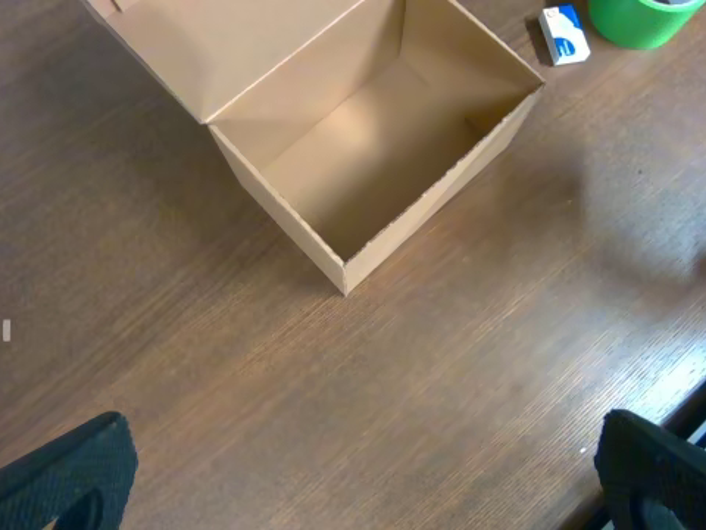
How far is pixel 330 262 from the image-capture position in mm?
326

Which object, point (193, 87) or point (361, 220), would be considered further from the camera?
point (361, 220)

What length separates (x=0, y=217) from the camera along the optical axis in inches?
16.06

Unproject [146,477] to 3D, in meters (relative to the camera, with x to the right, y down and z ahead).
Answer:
(-0.155, 0.160, 0.364)

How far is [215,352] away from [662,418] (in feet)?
1.19

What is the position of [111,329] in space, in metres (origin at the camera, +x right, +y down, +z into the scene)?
(-0.193, 0.051, 0.387)

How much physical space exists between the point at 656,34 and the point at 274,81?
0.35 meters

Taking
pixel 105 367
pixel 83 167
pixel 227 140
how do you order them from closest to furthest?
pixel 227 140
pixel 105 367
pixel 83 167

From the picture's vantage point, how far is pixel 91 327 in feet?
1.27

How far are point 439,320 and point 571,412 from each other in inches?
5.02

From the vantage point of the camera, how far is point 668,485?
0.07 m

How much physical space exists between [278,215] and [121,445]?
27.7 cm

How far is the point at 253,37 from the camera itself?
335mm

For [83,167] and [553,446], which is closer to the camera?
[553,446]

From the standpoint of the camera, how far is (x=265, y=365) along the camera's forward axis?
0.38 metres

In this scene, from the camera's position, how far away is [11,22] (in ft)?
1.47

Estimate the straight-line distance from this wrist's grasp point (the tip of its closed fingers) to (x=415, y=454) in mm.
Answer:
296

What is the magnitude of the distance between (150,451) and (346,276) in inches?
8.12

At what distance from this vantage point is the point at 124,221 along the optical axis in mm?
407

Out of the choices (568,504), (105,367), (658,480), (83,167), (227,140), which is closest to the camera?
(658,480)

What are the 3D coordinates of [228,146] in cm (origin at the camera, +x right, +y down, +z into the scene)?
(-8.0, -7.7, 31.2)

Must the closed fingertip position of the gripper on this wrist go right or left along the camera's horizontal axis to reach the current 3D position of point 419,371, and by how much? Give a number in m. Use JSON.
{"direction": "right", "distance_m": 0.051}

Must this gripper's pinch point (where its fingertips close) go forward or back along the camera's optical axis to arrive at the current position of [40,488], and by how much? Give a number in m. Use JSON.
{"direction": "back", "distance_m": 0.024}

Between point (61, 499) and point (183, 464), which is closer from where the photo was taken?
point (61, 499)

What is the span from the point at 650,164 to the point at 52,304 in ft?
1.72

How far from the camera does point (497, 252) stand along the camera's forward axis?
39.9 cm

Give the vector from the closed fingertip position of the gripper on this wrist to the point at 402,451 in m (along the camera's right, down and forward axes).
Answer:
(0.035, 0.110, 0.271)
